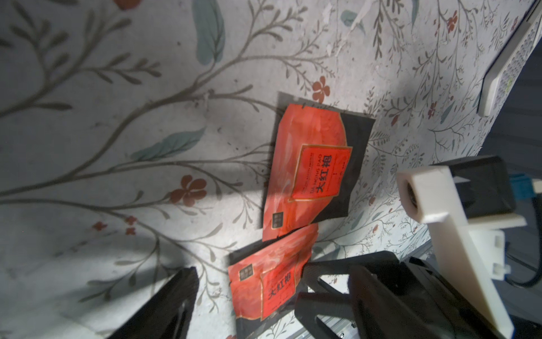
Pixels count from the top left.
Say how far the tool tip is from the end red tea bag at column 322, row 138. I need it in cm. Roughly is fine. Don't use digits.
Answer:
Eight centimetres
